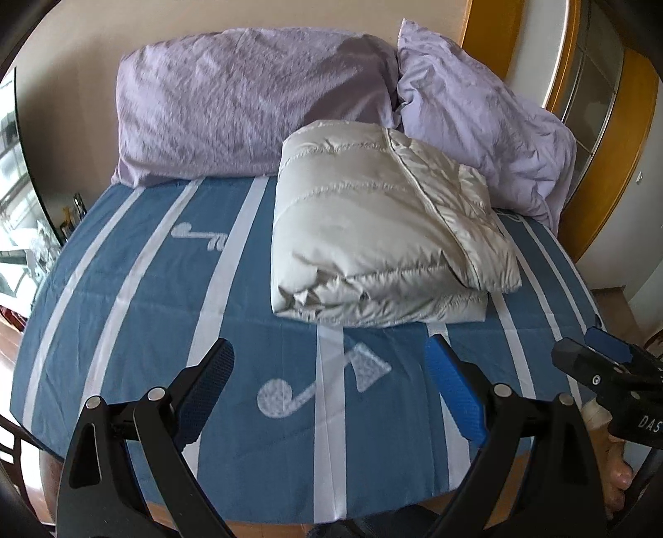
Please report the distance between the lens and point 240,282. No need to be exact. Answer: about 12in
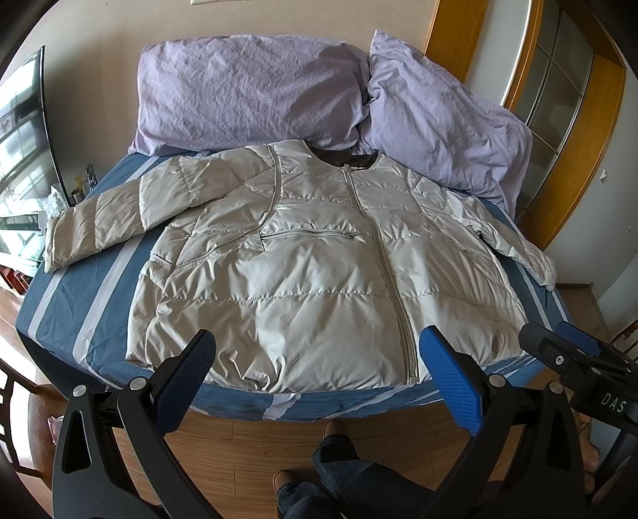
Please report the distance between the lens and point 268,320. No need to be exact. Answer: about 9in
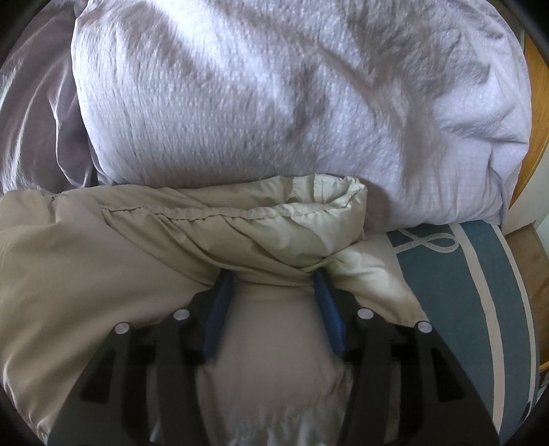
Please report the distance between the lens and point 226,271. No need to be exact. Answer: about 4in
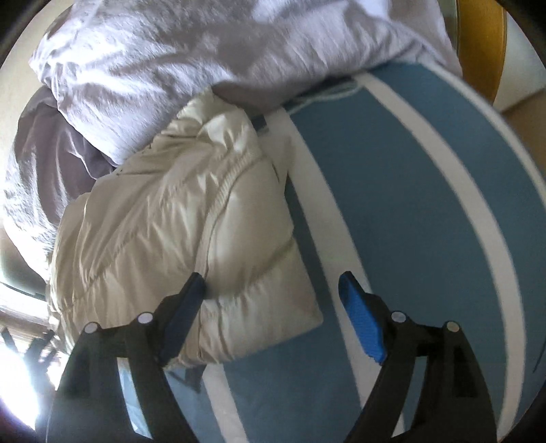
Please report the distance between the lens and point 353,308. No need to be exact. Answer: about 4in
